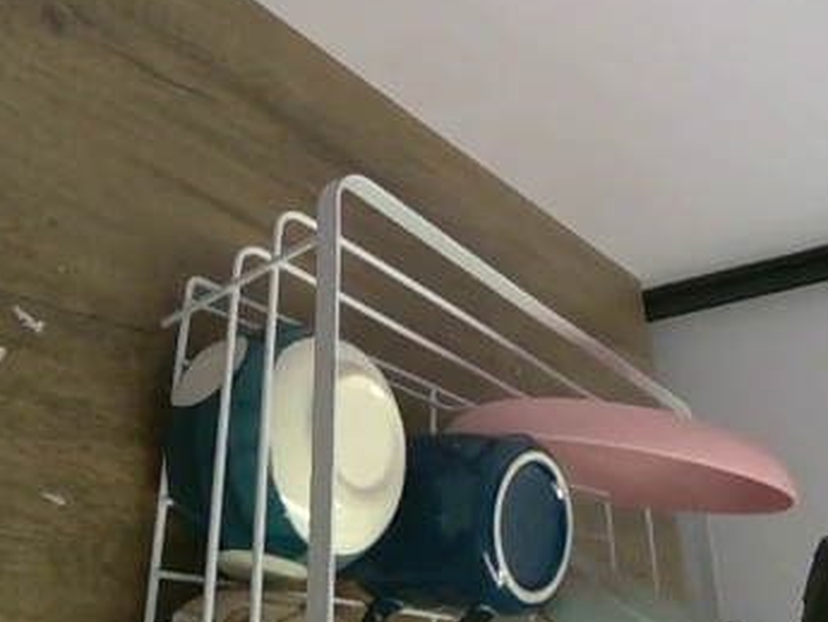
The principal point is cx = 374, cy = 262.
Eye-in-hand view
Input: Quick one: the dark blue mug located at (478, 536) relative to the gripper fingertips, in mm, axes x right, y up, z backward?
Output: (45, -86, -318)
